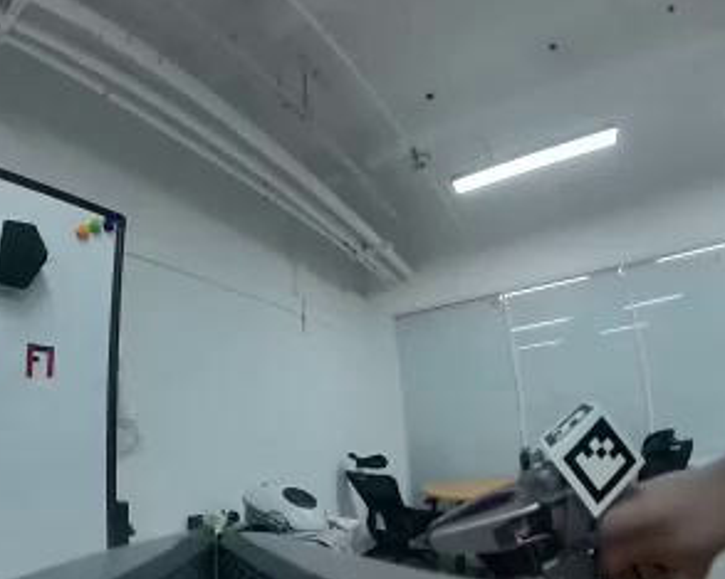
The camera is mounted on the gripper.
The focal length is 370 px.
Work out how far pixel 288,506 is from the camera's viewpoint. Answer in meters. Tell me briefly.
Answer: 1.52 m from the camera.
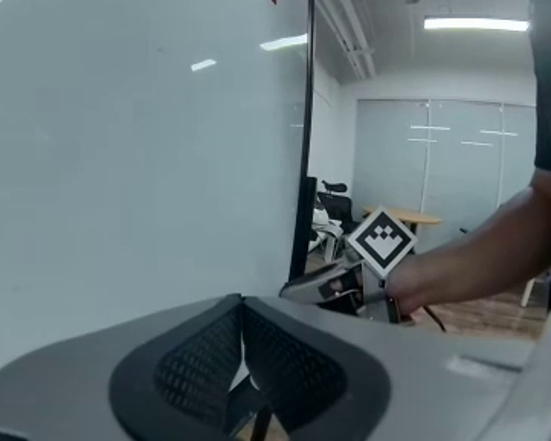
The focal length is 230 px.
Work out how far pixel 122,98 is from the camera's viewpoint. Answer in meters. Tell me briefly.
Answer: 0.10 m from the camera.
